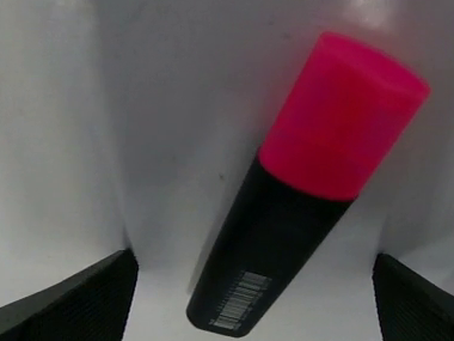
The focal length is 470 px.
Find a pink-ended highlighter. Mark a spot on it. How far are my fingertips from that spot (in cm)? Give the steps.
Where the fingertips would meet: at (252, 261), depth ≈ 14.9 cm
Pink-ended highlighter: at (353, 99), depth ≈ 9.8 cm
Ahead = object depth − fingertip depth = 9.8 − 14.9 = -5.1 cm
Right of the fingertips ≈ 2.3 cm
Down from the fingertips ≈ -4.0 cm
Distance = √(ahead² + right² + down²) = √((-5.1)² + 2.3² + (-4.0)²) = 6.9 cm
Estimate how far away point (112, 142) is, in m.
0.122
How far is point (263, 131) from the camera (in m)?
0.118
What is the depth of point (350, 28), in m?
0.100
